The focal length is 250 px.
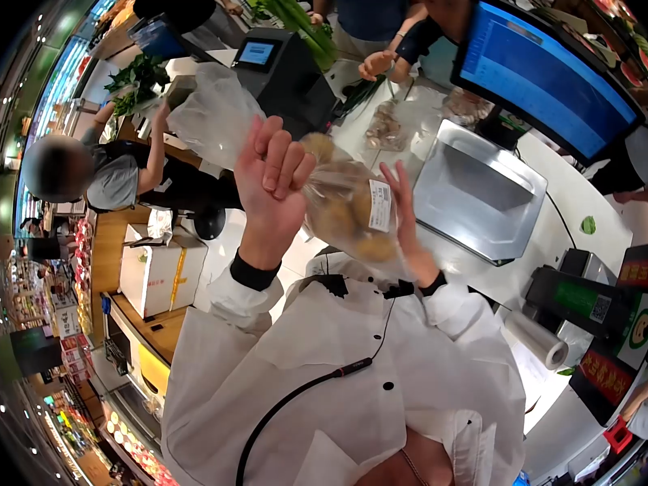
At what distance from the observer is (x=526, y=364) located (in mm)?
596

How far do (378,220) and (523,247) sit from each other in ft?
1.76

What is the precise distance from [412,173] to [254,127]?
631 mm

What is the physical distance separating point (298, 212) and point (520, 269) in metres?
0.78

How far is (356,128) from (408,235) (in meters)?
0.59

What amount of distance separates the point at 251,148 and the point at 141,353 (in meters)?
1.64

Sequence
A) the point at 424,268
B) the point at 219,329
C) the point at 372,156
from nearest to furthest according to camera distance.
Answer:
1. the point at 219,329
2. the point at 424,268
3. the point at 372,156

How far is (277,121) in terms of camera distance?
0.23 m

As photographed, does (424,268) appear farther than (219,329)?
Yes

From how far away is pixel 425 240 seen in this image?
73.7 centimetres

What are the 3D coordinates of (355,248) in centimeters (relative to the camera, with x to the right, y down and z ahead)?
(3.7, 0.7, 29.7)

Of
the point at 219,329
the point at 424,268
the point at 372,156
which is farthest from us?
the point at 372,156

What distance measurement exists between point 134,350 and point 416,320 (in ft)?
5.71

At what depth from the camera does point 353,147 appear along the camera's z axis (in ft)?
2.64

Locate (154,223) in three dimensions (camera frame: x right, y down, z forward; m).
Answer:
(-1.163, -0.144, 1.420)

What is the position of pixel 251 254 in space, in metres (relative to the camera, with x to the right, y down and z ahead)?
(-0.085, 0.013, 0.284)

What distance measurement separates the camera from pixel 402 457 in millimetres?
149

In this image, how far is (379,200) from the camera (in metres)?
0.27

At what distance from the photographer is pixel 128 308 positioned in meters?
1.46

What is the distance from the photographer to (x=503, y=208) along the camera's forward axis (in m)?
0.53

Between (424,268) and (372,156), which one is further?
(372,156)

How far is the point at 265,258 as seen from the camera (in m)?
0.29
